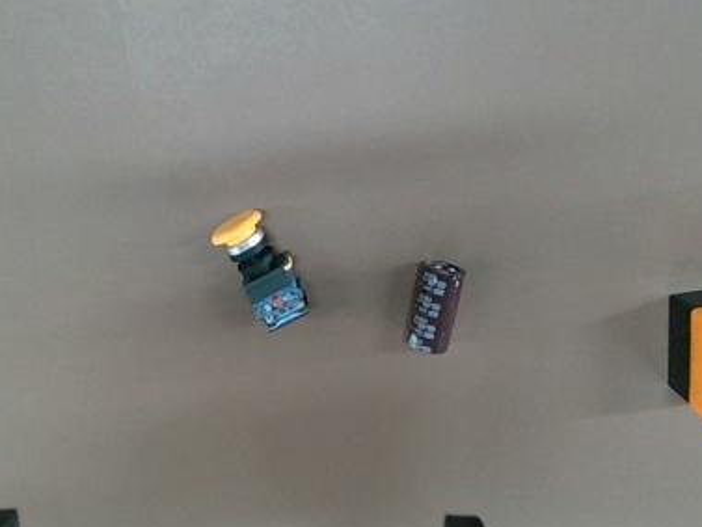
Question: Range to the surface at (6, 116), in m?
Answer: 0.472

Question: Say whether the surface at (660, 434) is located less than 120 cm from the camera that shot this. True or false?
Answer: True

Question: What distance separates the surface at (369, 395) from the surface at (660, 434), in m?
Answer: 0.232

